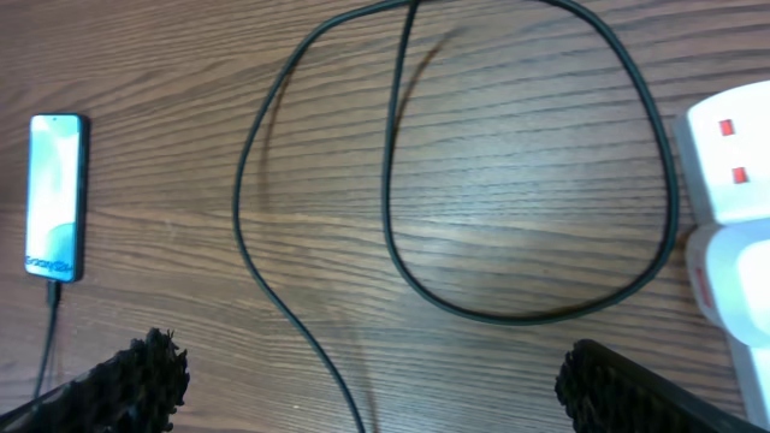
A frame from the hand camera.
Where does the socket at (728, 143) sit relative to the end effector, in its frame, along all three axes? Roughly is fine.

Estimate: 0.16 m right, 0.03 m up and 0.10 m forward.

